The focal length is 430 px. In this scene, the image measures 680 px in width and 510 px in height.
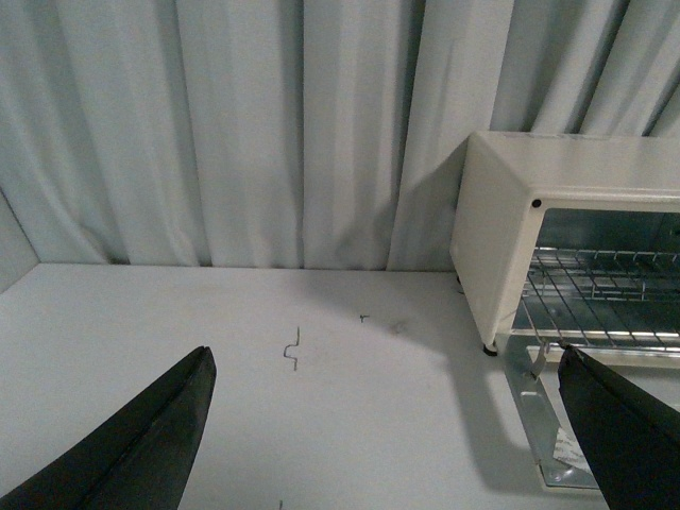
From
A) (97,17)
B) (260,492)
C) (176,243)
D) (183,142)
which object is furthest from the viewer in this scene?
(176,243)

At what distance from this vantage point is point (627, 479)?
7.8 cm

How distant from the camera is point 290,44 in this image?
17.56 inches

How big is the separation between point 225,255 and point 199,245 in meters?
0.040

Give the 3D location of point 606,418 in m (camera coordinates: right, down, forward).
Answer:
(0.052, 0.031, 0.083)

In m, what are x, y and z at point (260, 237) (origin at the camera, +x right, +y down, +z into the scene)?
(-0.107, -0.032, 0.578)

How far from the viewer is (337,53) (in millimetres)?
439

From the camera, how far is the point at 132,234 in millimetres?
571

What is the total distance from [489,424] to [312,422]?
0.536 feet

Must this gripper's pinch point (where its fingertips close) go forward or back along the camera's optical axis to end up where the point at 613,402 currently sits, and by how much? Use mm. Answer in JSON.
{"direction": "back", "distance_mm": 21}

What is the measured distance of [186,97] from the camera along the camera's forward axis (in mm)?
480

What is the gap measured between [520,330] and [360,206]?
243 millimetres

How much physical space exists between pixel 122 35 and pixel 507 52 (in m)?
0.408

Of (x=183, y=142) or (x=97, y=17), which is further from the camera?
(x=183, y=142)

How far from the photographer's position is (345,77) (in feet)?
1.492

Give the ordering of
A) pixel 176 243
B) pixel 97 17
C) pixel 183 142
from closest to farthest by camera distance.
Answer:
1. pixel 97 17
2. pixel 183 142
3. pixel 176 243

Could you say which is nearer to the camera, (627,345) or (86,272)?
(627,345)

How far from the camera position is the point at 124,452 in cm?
6.7

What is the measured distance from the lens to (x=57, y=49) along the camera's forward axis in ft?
1.481

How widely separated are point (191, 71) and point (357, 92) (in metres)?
0.180

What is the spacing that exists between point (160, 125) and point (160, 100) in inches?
1.14

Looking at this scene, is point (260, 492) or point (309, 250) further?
point (309, 250)

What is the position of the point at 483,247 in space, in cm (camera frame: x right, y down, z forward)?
(15.2, -1.5, 44.6)

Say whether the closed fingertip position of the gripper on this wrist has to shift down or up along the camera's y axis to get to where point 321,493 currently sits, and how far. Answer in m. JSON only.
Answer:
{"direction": "down", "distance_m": 0.163}

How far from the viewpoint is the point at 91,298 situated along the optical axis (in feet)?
1.784

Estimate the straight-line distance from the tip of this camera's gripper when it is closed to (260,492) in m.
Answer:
0.291

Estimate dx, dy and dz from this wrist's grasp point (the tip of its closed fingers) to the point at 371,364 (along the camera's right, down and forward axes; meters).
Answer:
(0.025, 0.090, 0.355)
